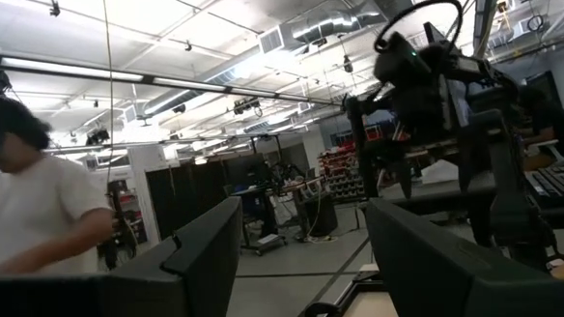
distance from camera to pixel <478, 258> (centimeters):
6.5
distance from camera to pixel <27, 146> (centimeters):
101.5
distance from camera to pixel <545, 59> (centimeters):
483.3
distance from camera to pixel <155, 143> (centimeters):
510.5
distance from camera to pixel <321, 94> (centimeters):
550.7
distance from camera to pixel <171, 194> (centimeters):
487.7
